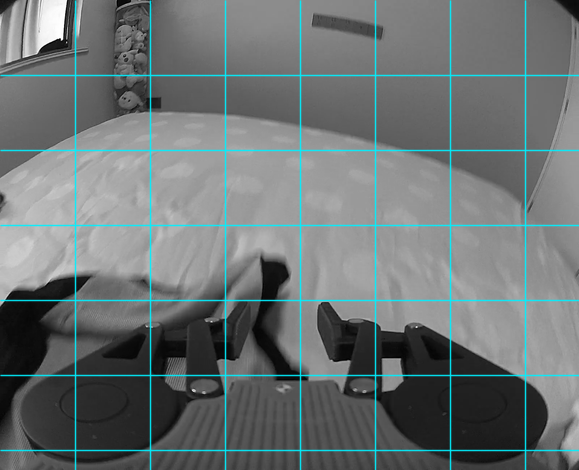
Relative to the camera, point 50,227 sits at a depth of 0.331 meters.
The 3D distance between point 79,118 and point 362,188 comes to 1.819 meters.
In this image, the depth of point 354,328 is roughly 0.096 meters.
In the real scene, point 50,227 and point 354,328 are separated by 0.485 meters, point to point.
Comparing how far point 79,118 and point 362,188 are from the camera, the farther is point 79,118.
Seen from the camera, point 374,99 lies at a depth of 1.378 meters.
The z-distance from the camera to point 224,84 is 1.502 meters.
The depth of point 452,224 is 0.489 meters.
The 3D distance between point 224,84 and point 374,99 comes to 0.944 meters.
